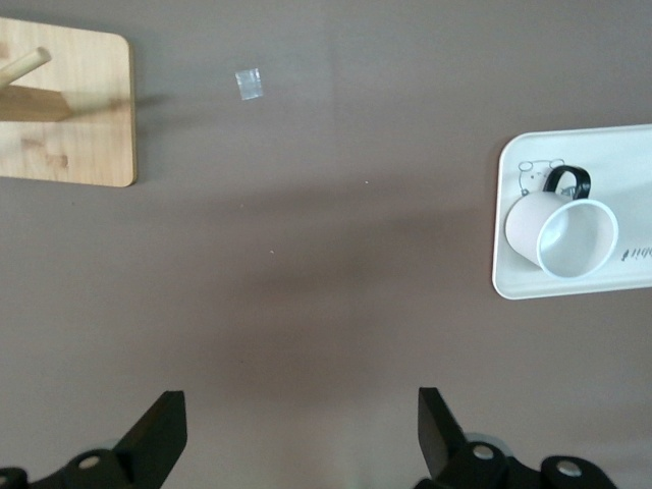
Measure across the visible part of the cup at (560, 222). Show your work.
Physical size ~ 11.1 cm
Endpoints: (534, 193), (600, 266)
Size in the image = sqrt((600 - 534)**2 + (266 - 193)**2) = 98 px
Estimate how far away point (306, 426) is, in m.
0.58
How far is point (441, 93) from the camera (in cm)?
45.6
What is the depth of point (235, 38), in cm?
42.2
